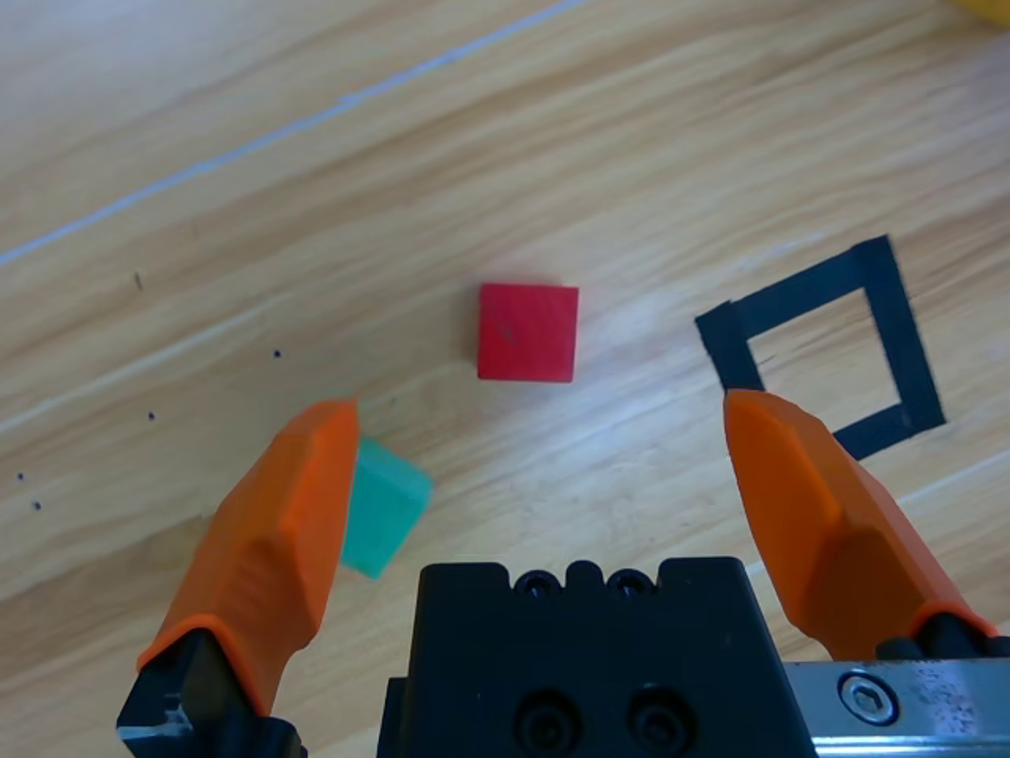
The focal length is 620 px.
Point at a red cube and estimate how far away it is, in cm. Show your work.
Location: (527, 319)
Opposite edges: (480, 331), (574, 335)
Size in the image = sqrt((574 - 480)^2 + (335 - 331)^2) = 94 px
Physical size ≈ 4.1 cm
Distance = focal length * physical size / size in the image = 620 * 4.1 / 94 = 27.0 cm
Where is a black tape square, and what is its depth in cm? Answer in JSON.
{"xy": [868, 267], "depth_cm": 29.9}
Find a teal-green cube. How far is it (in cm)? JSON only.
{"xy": [390, 496], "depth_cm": 26.2}
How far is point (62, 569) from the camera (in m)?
0.30
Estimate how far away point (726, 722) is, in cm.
6.1
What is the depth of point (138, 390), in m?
0.29
